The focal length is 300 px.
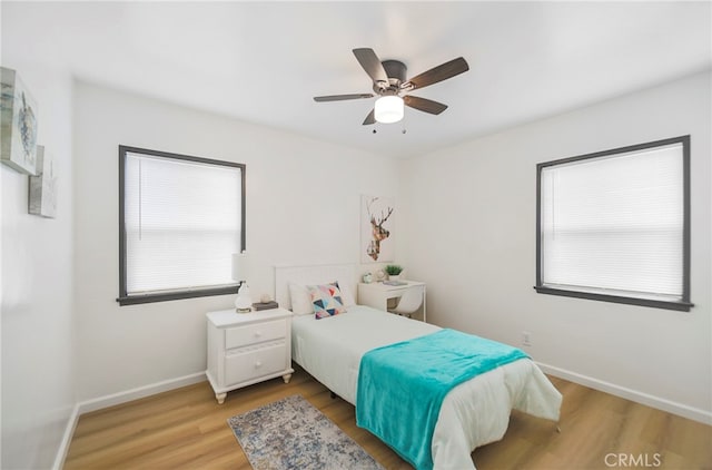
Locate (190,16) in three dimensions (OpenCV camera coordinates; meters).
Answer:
(-0.92, -1.21, 1.66)

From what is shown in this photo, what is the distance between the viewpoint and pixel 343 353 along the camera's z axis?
2.35 meters

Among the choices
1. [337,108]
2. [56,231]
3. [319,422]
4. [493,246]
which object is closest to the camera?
[56,231]

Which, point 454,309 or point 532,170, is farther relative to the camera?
point 454,309

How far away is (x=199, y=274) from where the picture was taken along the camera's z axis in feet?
9.52

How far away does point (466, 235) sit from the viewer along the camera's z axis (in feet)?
12.5

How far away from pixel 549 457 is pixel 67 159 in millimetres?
3784

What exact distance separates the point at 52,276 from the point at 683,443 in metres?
4.12

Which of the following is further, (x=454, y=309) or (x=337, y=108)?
(x=454, y=309)

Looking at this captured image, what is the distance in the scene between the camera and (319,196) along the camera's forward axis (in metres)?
3.76

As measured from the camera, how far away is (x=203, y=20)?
1.69m

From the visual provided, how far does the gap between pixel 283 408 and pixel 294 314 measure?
1004 millimetres

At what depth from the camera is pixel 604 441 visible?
80.5 inches

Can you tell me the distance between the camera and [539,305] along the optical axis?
10.3 ft

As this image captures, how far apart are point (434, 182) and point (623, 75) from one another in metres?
2.21

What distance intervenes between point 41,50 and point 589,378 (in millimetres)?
4634

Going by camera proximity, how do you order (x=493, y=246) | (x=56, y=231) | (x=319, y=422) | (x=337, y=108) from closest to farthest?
(x=56, y=231) < (x=319, y=422) < (x=337, y=108) < (x=493, y=246)

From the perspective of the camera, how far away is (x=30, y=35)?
1.39 meters

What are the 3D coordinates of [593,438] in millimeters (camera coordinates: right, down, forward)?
(1655, 1415, 2080)

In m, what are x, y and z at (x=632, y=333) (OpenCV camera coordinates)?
(2.38, 0.85, 2.57)

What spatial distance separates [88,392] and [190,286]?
1.06 meters

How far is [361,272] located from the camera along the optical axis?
421 cm

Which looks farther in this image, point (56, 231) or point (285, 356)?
point (285, 356)
